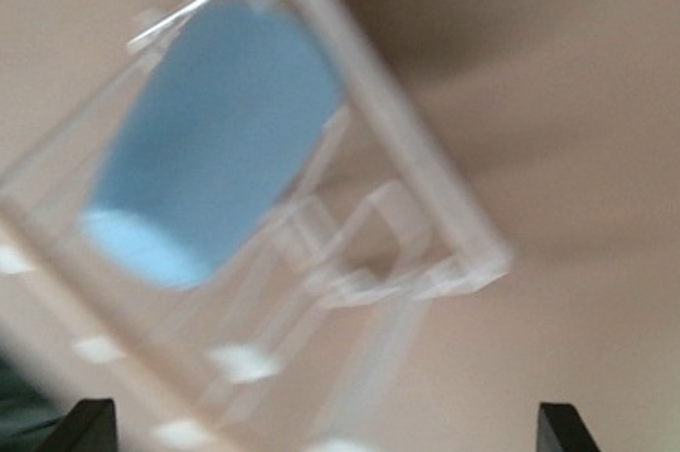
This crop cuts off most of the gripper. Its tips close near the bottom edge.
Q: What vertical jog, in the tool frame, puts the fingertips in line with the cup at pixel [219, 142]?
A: up: 6.5 centimetres
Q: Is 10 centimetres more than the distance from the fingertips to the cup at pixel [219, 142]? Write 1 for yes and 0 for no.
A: 0
